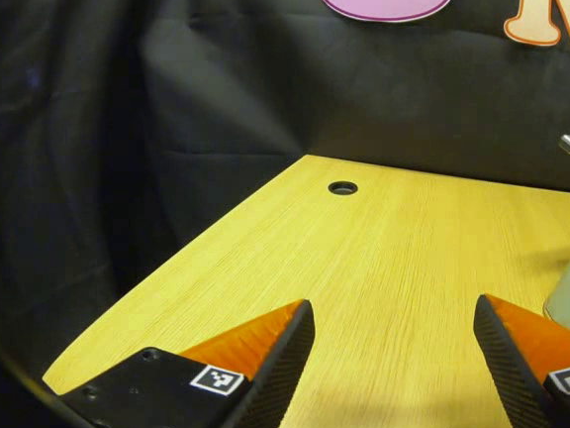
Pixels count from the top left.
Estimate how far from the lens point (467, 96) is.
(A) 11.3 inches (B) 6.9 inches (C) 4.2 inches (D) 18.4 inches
(D)
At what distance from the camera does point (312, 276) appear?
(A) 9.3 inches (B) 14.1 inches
(B)
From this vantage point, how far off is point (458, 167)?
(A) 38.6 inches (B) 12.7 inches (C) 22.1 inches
(C)
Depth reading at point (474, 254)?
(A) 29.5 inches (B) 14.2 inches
(B)
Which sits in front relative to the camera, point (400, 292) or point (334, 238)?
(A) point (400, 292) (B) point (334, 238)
(A)
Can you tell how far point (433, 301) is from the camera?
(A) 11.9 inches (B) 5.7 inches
(A)
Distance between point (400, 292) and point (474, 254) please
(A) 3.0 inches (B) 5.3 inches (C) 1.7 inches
(B)
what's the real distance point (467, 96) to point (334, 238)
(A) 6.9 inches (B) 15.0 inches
(B)
